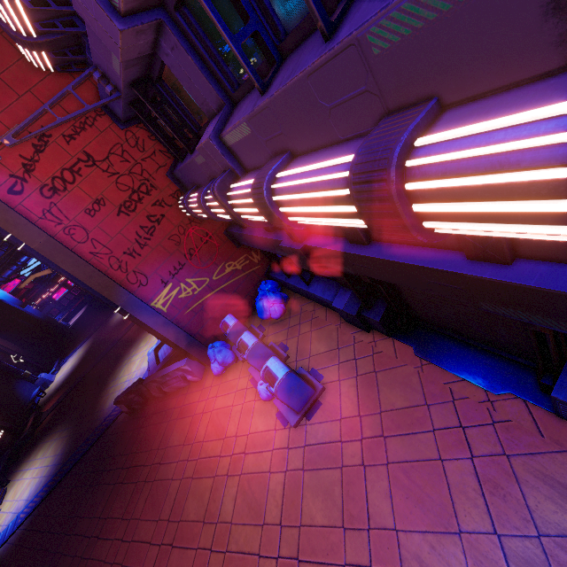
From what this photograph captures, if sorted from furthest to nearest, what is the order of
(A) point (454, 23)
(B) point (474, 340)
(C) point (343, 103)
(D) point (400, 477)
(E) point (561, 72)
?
1. (B) point (474, 340)
2. (D) point (400, 477)
3. (C) point (343, 103)
4. (A) point (454, 23)
5. (E) point (561, 72)

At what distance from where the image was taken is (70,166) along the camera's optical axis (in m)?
7.49

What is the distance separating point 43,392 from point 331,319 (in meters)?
26.1

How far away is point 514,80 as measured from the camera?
4.77 feet

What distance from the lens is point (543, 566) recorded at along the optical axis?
329cm

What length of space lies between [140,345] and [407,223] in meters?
17.8

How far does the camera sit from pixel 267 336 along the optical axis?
951cm

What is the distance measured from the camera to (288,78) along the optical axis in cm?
257

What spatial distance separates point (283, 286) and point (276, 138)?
25.5 ft

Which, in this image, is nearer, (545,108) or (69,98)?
(545,108)

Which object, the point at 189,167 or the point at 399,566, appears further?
the point at 189,167

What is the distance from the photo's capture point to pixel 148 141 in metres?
8.20

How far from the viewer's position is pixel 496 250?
8.73 feet

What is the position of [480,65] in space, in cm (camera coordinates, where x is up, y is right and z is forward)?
(116, 104, 150)

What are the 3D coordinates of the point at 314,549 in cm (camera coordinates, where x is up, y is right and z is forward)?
(-448, 53, 477)

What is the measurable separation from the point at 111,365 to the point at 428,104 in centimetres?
2037

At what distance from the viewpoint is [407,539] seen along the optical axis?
4.15m

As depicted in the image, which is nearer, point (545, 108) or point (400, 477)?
point (545, 108)

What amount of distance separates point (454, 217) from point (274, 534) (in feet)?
20.9

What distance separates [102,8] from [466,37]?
4238mm

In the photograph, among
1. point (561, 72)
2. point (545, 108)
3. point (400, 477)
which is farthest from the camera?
point (400, 477)

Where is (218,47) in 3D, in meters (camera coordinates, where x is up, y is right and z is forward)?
(3.22, -0.89, 3.87)

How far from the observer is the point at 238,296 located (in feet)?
34.8
